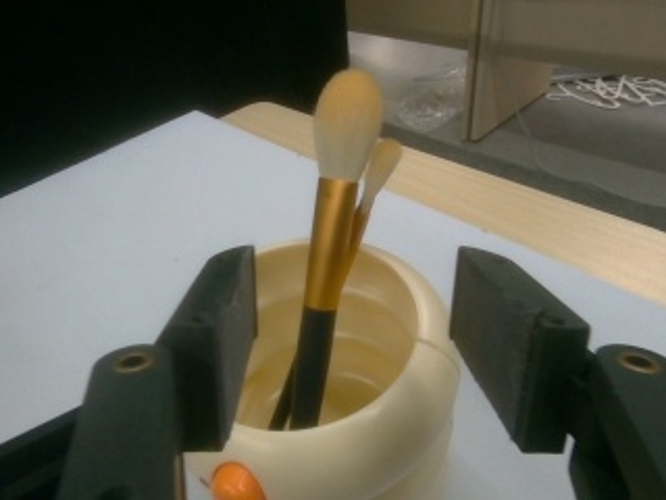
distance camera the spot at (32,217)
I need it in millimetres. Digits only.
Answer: 402
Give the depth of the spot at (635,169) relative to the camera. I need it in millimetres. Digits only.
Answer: 1495
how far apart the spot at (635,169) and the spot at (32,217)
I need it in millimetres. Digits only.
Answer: 1679
